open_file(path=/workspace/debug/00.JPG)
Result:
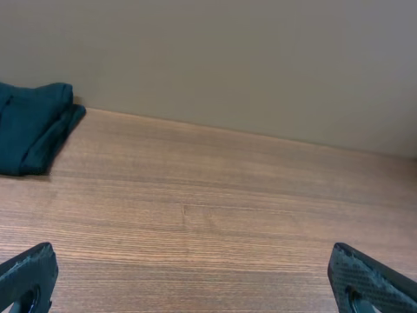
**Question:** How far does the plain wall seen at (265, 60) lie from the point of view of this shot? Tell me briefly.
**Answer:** 56.2 cm, roughly.

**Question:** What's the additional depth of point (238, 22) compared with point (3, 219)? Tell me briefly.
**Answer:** Just about 22.5 cm.

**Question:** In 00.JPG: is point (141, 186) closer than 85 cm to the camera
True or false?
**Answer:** true

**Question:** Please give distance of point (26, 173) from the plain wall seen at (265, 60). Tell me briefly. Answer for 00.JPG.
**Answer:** Just about 45.8 cm.

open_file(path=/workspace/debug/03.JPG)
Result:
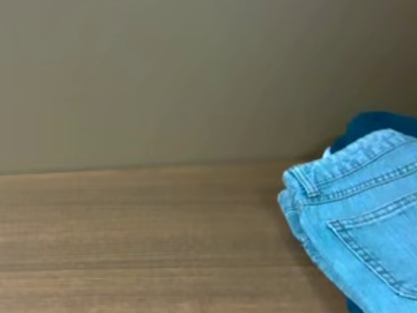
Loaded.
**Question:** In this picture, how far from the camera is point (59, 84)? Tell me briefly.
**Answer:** About 54.3 cm from the camera.

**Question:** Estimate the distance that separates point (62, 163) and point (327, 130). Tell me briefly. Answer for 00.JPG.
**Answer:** Best guess: 58.1 cm.

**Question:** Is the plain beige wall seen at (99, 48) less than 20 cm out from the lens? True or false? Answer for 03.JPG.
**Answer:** false

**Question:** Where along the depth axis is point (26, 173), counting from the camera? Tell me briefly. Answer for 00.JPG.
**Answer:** About 35.3 cm.

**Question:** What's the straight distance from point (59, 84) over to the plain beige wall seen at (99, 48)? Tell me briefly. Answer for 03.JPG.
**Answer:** Approximately 6.9 cm.

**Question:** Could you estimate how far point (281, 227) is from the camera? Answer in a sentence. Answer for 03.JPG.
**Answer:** I'd estimate 49.6 cm.

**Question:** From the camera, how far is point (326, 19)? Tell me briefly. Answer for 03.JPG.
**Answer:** 58.0 cm, roughly.

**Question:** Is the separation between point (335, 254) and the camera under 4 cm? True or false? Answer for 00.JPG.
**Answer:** false

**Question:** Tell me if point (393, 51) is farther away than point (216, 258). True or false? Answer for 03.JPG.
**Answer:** true

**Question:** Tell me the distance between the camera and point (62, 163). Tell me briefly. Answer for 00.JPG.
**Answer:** About 39.4 cm.

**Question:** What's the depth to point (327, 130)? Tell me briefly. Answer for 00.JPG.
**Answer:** 69.1 cm.

